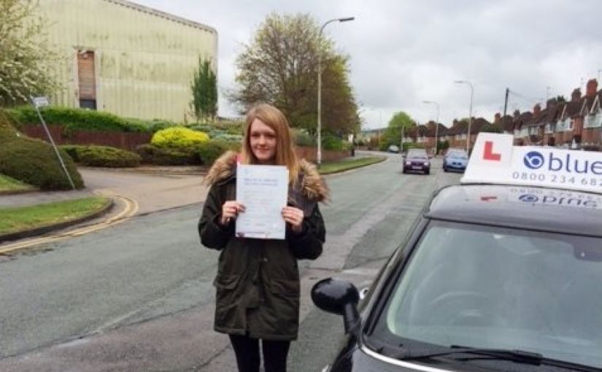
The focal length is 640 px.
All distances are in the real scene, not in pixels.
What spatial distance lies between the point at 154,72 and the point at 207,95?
462 centimetres

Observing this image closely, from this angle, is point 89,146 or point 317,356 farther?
point 89,146

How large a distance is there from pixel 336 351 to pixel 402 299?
0.36m

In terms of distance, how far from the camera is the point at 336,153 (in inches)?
2318

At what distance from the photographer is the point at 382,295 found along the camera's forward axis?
9.08ft

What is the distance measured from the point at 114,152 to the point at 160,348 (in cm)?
2712

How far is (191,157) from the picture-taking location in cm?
3347

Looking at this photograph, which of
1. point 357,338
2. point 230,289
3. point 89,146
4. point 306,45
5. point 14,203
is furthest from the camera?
point 306,45

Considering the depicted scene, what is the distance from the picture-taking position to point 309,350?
204 inches

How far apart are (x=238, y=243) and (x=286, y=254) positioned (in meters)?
0.25

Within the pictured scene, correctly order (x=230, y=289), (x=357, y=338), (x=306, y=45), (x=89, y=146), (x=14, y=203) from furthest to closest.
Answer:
(x=306, y=45) → (x=89, y=146) → (x=14, y=203) → (x=230, y=289) → (x=357, y=338)

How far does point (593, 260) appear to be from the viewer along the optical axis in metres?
2.71

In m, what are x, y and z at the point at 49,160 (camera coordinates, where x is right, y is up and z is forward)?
(-7.42, 0.74, 18.78)

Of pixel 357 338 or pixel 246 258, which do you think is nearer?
pixel 357 338

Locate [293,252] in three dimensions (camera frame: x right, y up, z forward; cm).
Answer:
(-4, -34, 326)

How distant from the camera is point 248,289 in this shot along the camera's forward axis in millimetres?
3195

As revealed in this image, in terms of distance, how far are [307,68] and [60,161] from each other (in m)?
27.0

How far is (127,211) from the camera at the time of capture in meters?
15.4

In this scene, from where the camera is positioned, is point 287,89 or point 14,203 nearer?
point 14,203

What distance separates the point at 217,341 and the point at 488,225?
317cm

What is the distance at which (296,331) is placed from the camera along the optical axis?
10.8 feet

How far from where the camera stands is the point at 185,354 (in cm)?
507

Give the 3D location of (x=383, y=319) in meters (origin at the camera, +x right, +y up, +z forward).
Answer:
(0.34, -0.55, 2.64)
